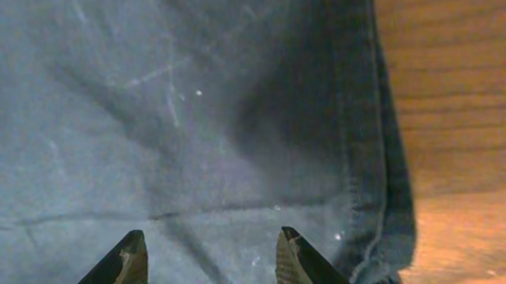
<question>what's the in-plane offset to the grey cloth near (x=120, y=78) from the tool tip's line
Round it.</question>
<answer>left 0.04 m, up 0.02 m</answer>
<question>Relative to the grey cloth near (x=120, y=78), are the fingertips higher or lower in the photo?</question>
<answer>lower</answer>
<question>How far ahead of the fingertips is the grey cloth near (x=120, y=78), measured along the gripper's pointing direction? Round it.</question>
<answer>0.08 m</answer>
